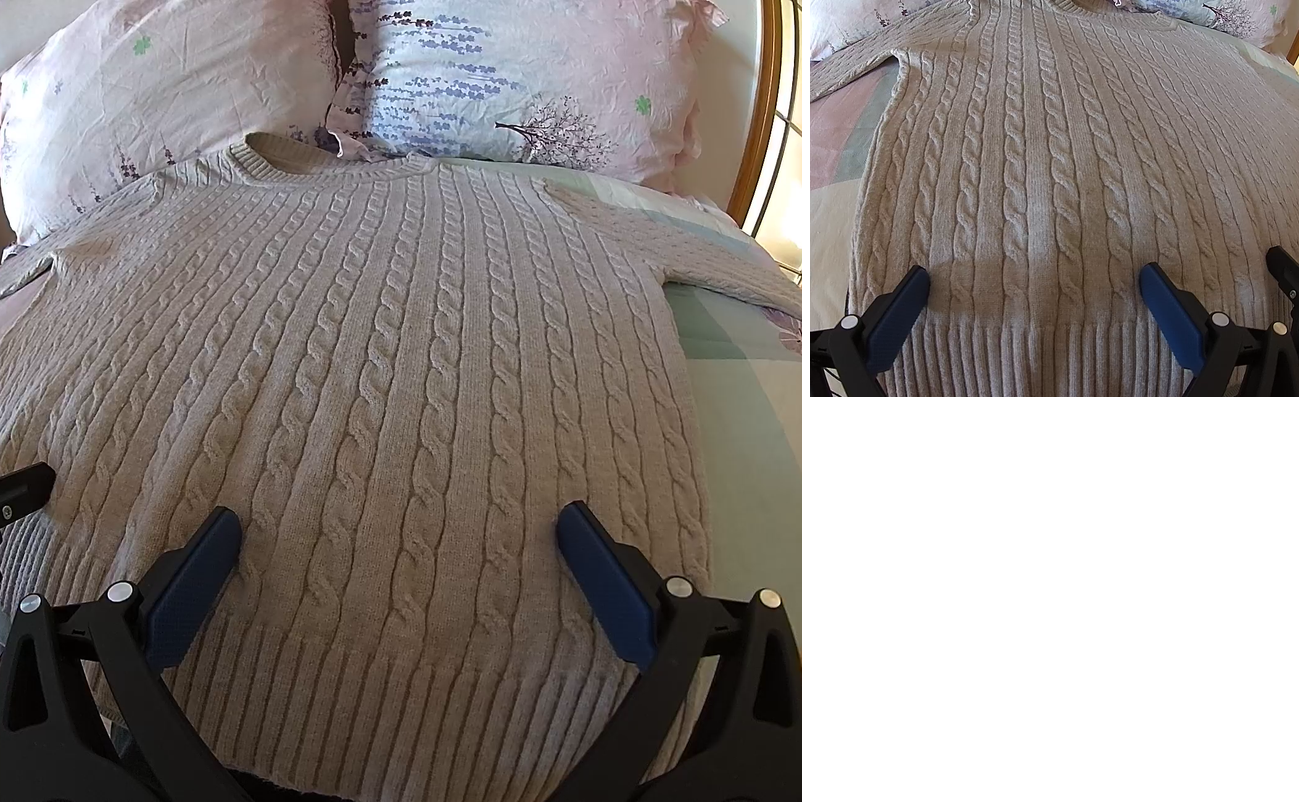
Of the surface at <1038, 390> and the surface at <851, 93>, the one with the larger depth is the surface at <851, 93>.
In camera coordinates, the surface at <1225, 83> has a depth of 21.4 cm.
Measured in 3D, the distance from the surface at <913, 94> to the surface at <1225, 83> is 31.3 cm.
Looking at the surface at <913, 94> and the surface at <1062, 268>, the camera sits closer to the surface at <1062, 268>.
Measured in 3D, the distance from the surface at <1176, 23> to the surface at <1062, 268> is 40.7 cm.
